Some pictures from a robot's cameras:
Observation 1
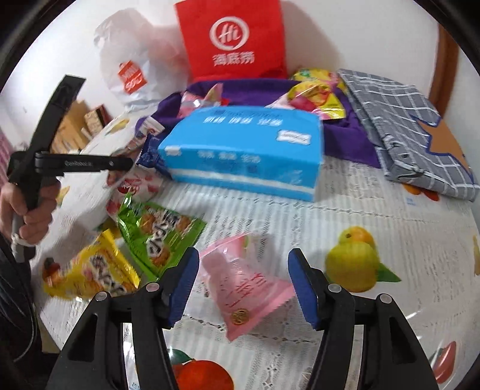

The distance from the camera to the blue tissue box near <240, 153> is 14.5cm.
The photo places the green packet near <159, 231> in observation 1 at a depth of 13.9cm.
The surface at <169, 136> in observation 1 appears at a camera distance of 17.0cm.
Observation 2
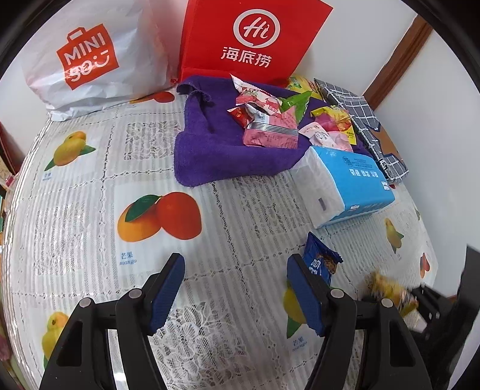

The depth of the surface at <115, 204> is 15.4cm.
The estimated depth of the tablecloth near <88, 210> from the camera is 14.1cm.
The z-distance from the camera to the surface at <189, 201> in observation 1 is 18.9cm.
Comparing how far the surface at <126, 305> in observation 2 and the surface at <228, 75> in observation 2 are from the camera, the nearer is the surface at <126, 305> in observation 2.
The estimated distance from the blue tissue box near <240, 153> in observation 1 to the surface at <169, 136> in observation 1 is 8.3cm.
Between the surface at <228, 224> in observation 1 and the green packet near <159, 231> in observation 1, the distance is 6.2cm.
